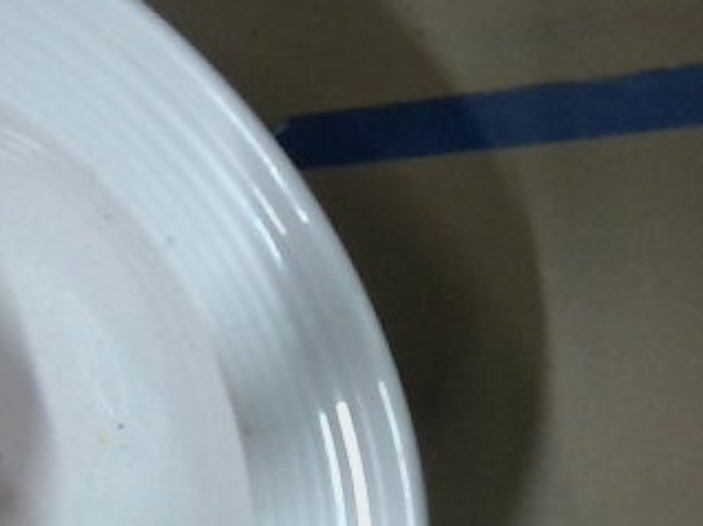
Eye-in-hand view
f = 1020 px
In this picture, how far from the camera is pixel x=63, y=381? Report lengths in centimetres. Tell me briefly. Estimated at 19.9 cm.
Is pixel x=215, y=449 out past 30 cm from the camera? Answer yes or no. No.
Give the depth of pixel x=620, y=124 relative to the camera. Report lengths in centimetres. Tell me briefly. Depth: 16.4 cm.
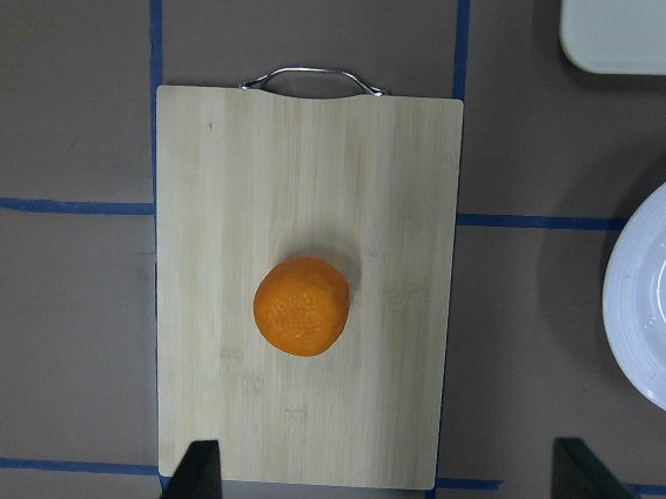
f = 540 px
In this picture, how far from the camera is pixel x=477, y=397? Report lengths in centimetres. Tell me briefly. Estimated at 46.9 cm.
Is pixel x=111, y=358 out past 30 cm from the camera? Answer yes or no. Yes.
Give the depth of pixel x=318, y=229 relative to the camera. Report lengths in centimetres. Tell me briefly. Depth: 44.3 cm.
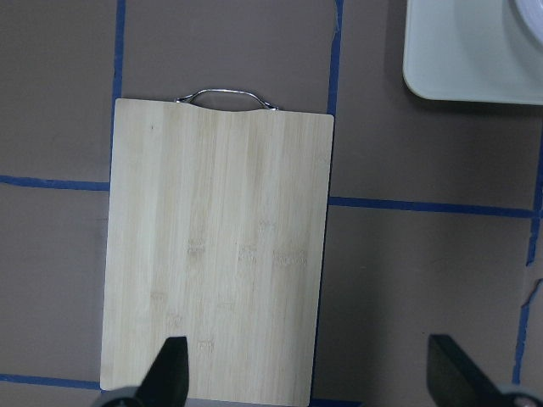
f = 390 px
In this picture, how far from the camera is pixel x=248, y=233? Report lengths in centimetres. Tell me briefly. Estimated at 43.9 cm.
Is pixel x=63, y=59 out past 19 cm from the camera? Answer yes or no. Yes.
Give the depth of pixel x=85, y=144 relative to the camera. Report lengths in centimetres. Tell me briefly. Depth: 44.2 cm.
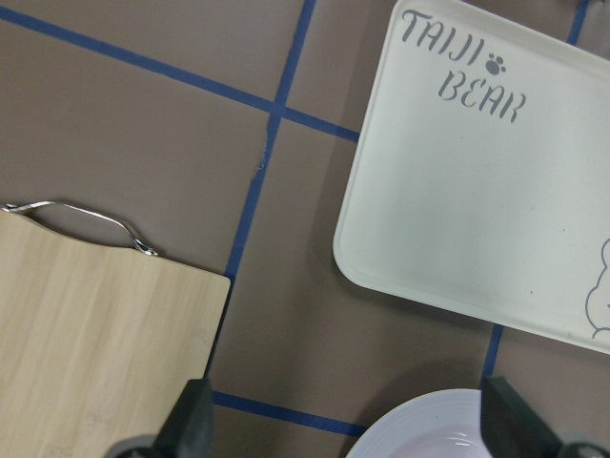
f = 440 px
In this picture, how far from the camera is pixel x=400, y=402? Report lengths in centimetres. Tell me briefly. Estimated at 38.7 cm.
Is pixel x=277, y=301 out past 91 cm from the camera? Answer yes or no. No.
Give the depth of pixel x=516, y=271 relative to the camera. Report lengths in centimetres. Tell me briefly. Depth: 41.0 cm.
